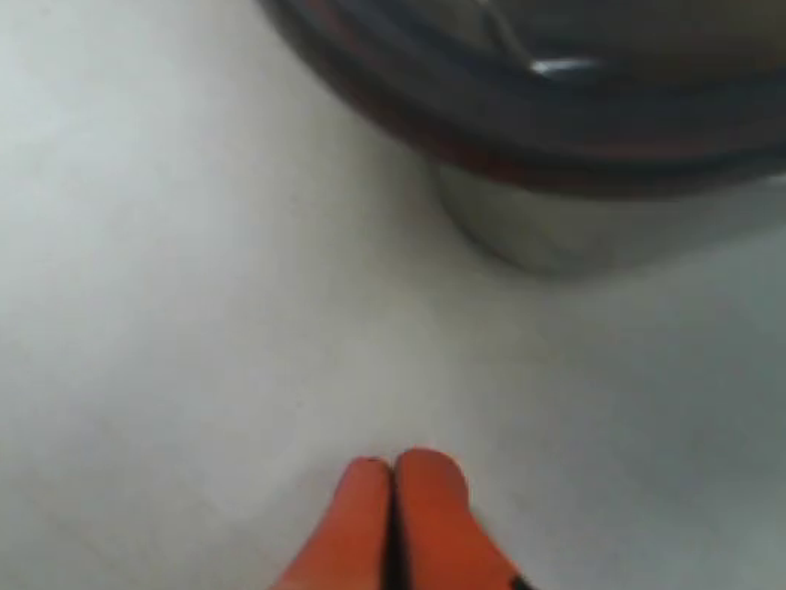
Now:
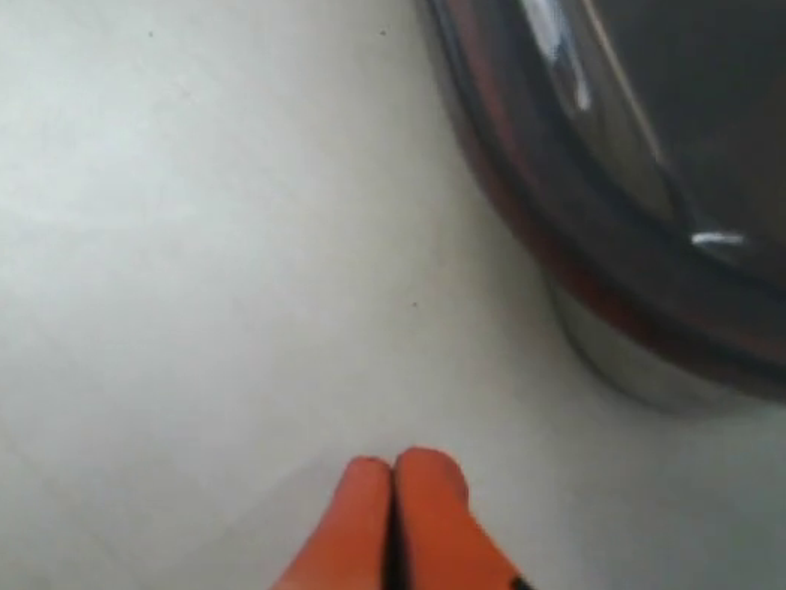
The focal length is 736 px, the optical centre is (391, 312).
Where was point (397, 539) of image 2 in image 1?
on the gripper
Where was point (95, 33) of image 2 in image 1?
out of view
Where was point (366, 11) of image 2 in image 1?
out of view
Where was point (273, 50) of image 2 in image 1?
out of view
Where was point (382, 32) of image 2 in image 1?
out of view
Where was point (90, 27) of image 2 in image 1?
out of view
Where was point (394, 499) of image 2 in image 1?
on the gripper
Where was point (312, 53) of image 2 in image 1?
out of view
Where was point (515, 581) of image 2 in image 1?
on the gripper
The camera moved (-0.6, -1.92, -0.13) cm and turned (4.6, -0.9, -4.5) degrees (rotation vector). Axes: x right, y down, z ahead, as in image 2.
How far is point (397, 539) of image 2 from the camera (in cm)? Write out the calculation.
Match in image 1: it moves with the camera, so can't triangulate
Estimated depth ≈ 9.8 cm
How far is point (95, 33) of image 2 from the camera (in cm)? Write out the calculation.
Match in image 1: out of view, so can't triangulate
Estimated depth ≈ 17.0 cm
